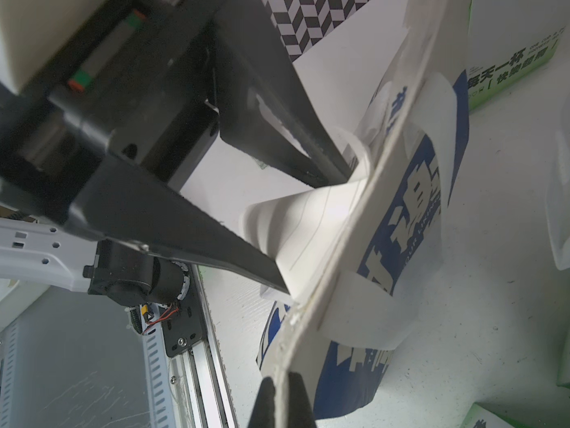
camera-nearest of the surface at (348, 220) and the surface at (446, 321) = surface at (348, 220)
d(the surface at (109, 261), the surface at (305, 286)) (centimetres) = 30.4
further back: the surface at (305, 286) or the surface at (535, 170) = surface at (535, 170)
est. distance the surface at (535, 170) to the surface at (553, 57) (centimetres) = 14.9
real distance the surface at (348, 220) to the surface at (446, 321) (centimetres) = 26.8
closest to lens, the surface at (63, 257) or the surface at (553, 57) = surface at (63, 257)
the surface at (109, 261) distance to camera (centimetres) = 30.2
